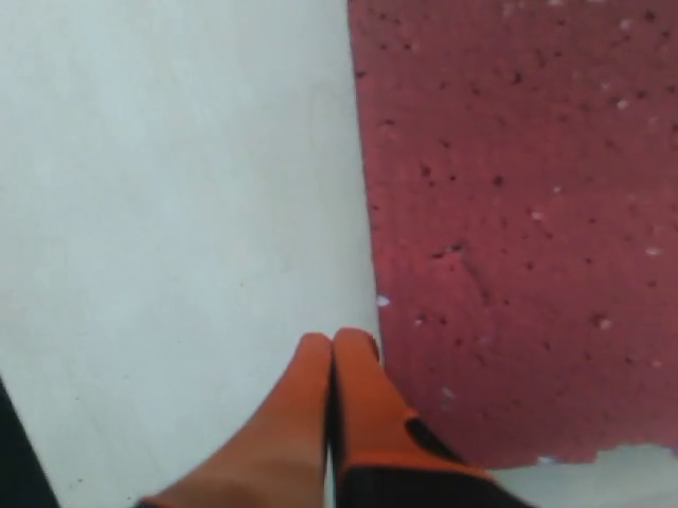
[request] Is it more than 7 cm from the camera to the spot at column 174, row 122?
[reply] Yes
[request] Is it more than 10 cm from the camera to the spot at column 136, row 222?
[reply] Yes
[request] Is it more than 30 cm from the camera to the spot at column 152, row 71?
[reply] No
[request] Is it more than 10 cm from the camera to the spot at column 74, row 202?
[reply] Yes
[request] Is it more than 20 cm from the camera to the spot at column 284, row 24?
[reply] No
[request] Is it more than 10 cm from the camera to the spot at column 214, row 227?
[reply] Yes
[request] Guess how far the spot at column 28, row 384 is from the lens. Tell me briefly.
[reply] The spot at column 28, row 384 sits about 18.5 cm away.
